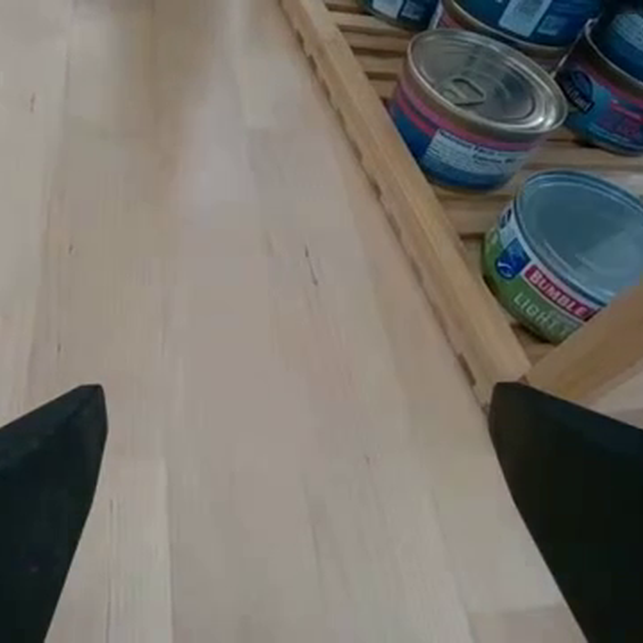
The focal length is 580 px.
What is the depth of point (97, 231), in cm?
24.8
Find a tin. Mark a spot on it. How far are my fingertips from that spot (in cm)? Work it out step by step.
Where the fingertips would meet: pixel (295, 422), depth ≈ 10.9 cm
Tin: pixel (475, 104), depth ≈ 29.1 cm
Ahead = object depth - fingertip depth = 29.1 - 10.9 = 18.2 cm
Right of the fingertips ≈ 10.8 cm
Down from the fingertips ≈ -12.8 cm
Straight-line distance = sqrt(ahead^2 + right^2 + down^2) = sqrt(18.2^2 + 10.8^2 + (-12.8)^2) = 24.7 cm
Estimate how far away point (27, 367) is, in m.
0.20
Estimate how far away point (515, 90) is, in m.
0.30
